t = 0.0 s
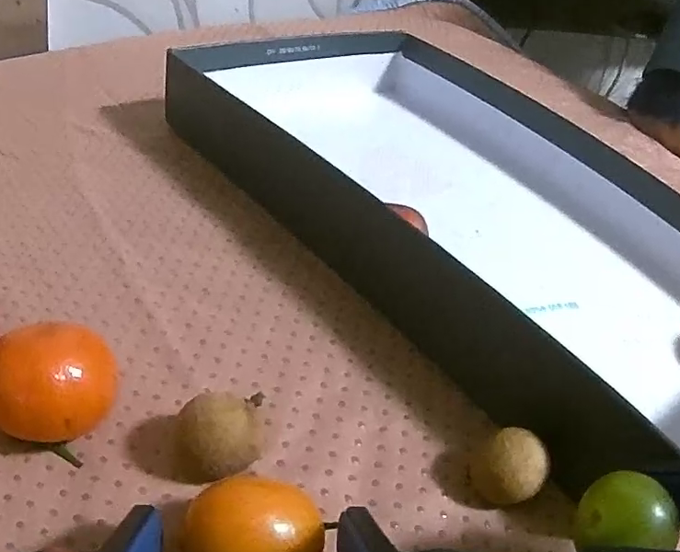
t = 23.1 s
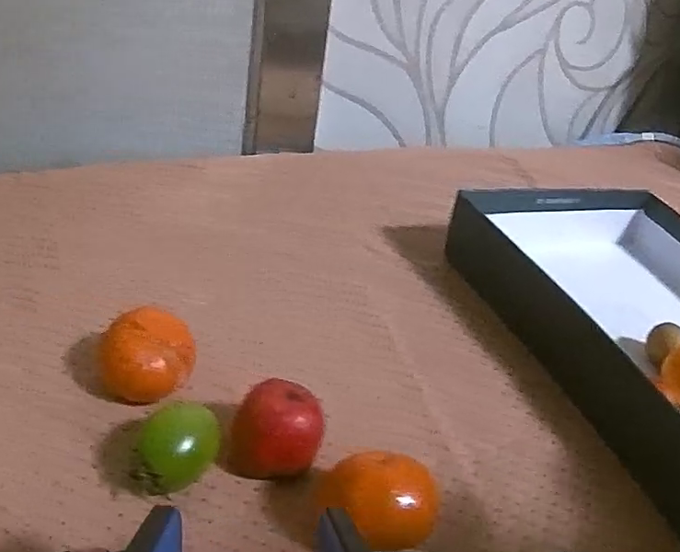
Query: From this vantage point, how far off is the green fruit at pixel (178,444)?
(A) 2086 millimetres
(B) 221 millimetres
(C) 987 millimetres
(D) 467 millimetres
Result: (B)
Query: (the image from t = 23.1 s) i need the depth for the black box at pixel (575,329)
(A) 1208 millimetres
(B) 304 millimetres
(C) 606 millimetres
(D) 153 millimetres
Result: (B)
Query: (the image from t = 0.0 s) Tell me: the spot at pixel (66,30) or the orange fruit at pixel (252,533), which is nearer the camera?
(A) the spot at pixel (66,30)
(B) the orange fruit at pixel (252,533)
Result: (B)
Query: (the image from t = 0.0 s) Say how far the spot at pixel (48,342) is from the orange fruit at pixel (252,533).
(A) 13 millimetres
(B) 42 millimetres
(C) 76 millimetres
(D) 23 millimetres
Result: (C)
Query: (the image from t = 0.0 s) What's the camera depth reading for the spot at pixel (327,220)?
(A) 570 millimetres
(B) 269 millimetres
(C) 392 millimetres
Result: (B)
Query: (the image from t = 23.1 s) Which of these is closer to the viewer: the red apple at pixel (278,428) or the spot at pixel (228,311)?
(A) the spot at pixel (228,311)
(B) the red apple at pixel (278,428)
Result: (B)
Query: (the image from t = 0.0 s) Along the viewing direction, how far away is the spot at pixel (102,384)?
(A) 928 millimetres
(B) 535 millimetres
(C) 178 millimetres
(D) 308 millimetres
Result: (C)
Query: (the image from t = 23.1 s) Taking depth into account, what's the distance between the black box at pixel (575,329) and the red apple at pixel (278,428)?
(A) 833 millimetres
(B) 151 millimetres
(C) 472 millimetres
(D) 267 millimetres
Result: (B)
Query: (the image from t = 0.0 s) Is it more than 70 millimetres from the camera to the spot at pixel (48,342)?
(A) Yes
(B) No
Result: (A)
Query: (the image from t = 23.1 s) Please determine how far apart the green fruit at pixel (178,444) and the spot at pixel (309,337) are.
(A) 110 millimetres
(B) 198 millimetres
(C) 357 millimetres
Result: (A)
